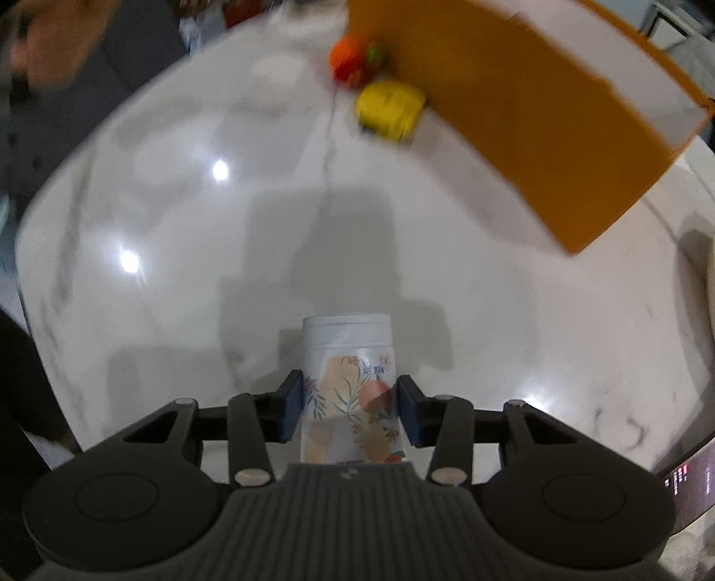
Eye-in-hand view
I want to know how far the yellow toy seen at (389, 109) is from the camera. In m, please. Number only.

0.221

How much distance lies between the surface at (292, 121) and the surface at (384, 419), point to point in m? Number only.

0.219

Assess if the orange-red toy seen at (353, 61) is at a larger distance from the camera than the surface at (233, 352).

yes

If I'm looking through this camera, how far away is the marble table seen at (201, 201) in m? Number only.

0.210

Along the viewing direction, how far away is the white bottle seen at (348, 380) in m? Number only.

0.120

